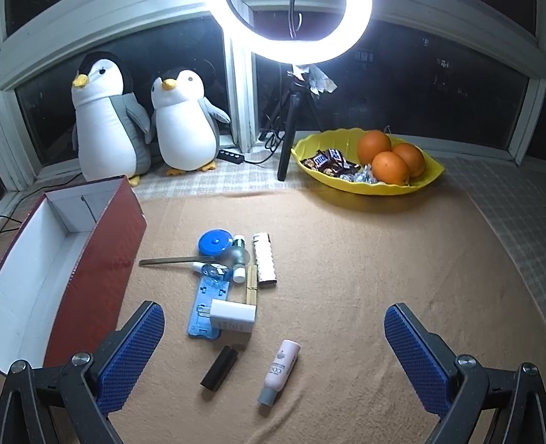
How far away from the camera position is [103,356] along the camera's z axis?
2.60 inches

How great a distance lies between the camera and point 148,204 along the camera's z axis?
1.466 ft

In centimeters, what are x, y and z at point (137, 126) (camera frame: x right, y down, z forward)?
(-28.2, -20.0, 46.7)

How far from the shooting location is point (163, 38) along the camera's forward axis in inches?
16.48

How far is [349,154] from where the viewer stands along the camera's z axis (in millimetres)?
540

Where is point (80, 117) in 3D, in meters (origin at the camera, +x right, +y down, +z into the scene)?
(-0.392, -0.216, 0.398)

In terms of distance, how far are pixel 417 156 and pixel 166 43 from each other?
563 millimetres

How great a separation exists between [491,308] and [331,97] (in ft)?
1.735

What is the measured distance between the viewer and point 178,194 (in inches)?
18.44

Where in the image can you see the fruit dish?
(365,188)

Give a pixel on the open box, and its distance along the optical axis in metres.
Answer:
[59, 255], 0.351 metres

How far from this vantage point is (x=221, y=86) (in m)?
0.514

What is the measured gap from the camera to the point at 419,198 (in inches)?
17.53

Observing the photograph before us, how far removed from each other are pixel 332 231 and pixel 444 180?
0.328 metres

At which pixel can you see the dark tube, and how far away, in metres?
(220, 367), 0.232 metres

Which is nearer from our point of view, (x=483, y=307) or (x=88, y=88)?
(x=483, y=307)

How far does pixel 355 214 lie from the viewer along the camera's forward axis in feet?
1.358

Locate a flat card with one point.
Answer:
(208,302)

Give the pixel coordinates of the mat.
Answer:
(357, 294)

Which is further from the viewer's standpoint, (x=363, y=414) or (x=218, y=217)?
(x=218, y=217)

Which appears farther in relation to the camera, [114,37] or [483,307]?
[114,37]

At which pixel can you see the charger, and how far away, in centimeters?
[235, 315], 25.3 centimeters

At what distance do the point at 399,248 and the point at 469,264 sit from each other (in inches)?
5.09
